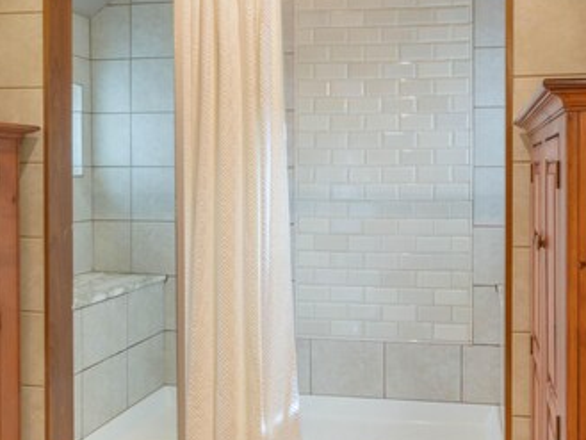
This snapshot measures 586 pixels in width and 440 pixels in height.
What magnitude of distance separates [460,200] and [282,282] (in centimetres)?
106

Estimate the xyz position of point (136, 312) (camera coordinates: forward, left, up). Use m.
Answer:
(2.12, 0.49, -0.29)

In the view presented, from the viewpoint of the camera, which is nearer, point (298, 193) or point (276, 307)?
point (276, 307)

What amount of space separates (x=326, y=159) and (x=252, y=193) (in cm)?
90

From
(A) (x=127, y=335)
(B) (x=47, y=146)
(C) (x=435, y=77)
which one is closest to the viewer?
(B) (x=47, y=146)

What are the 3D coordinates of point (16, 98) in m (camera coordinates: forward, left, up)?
(1.66, 0.68, 0.31)

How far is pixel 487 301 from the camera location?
2912mm

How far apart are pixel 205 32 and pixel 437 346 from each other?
5.82ft

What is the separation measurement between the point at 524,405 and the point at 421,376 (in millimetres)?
1007

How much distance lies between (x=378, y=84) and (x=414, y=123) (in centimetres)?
25

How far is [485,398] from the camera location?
9.73ft

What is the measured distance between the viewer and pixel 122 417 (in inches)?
84.4

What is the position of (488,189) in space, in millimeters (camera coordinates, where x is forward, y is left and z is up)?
(2859, -909, 140)

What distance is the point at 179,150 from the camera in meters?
1.85

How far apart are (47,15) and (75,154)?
39cm

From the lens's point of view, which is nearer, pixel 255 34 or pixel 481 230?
pixel 255 34

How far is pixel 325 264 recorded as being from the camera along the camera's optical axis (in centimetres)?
310

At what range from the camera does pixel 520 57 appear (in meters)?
1.96

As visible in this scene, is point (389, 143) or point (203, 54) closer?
point (203, 54)

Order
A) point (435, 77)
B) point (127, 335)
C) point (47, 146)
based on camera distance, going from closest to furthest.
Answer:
point (47, 146) < point (127, 335) < point (435, 77)

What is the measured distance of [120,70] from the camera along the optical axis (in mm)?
1973

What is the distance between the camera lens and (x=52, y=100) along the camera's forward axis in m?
1.79

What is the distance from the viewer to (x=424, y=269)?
2.97 meters
